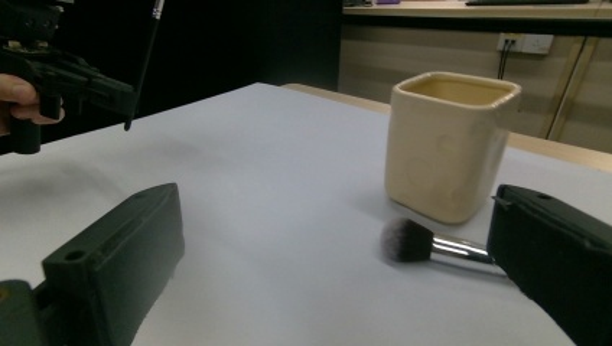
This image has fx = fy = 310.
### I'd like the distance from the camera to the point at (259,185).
The depth is 13.5 inches.

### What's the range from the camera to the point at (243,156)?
Its depth is about 15.8 inches.

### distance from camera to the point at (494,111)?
It's about 8.4 inches away.

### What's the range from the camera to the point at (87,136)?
It's about 19.4 inches away.

